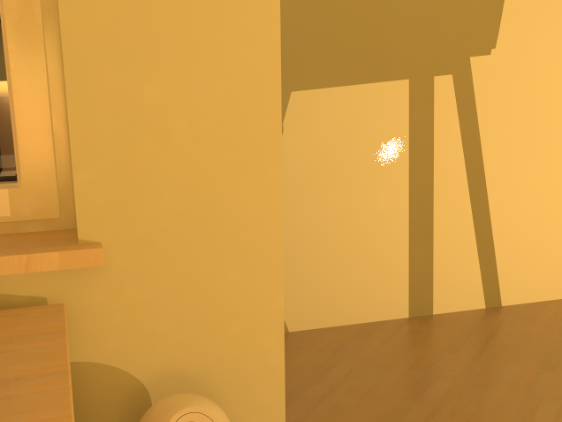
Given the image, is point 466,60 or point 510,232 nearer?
point 466,60

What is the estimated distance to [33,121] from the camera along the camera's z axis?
174 cm

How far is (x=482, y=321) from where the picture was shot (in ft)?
11.6

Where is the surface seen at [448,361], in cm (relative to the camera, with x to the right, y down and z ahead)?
(67, 60, 310)

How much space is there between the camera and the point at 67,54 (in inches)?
63.4

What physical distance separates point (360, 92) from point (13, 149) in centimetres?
183

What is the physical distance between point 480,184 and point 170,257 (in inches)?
84.1

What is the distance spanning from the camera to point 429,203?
3.49 meters

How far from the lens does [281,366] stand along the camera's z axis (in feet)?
6.22

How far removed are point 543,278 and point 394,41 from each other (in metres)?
1.38

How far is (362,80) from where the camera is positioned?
3284 millimetres

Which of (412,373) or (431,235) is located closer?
(412,373)

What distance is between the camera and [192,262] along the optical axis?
5.83 ft

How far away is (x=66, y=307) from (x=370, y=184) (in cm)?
191

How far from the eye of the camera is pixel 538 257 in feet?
12.2

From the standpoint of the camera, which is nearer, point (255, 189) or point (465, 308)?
point (255, 189)

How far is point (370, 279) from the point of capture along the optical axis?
3.49 meters

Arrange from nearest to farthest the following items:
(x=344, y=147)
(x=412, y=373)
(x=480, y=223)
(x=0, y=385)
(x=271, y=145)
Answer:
(x=0, y=385)
(x=271, y=145)
(x=412, y=373)
(x=344, y=147)
(x=480, y=223)

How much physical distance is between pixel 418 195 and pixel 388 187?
151 mm

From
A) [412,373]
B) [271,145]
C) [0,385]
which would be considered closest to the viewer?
[0,385]

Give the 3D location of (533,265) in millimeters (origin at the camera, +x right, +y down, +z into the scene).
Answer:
(1204, 262, 3721)

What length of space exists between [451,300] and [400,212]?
515 mm

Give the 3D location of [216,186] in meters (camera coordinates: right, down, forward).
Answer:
(-0.14, -0.05, 1.76)
